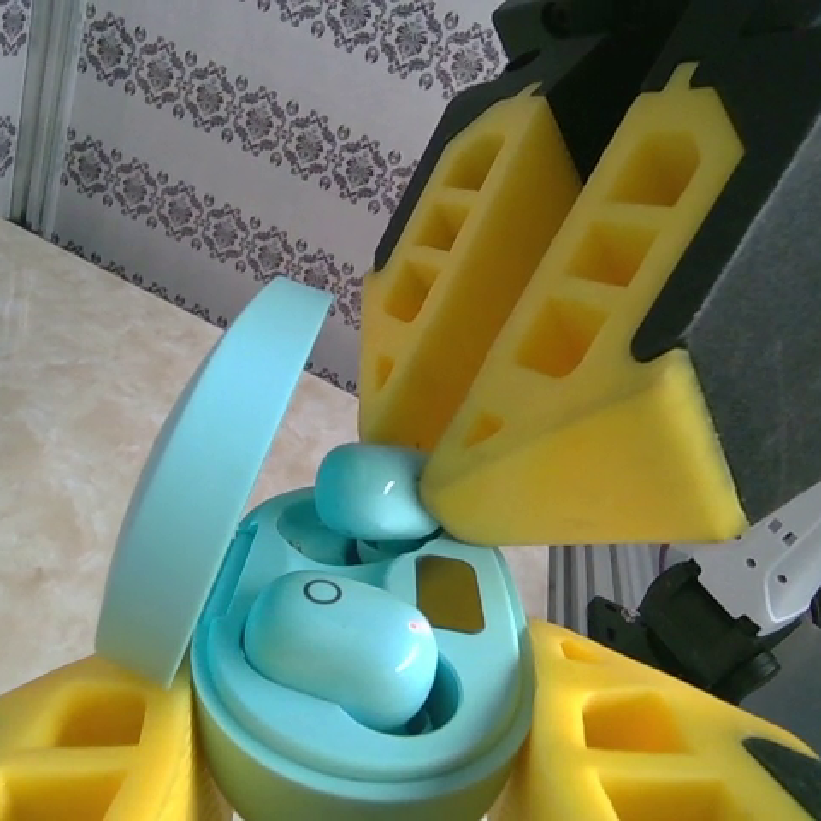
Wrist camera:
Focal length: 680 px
Suppose a robot drags the light blue charging case located at (286,753) a little to the right. Relative to the image, is that toward the centre or away from the centre? toward the centre
If you nudge a selection box from the lid to the blue earbud located at (336,640) on this image using arrow keys, do you press left or right? right
If you index the photo as a matrix with rows counted from the top, does the lid sit in an earlier row than the blue earbud located at (336,640)? yes
Tap the blue earbud located at (336,640) on its side nearest the lid. Does it scoot left or right as the camera sees it? right
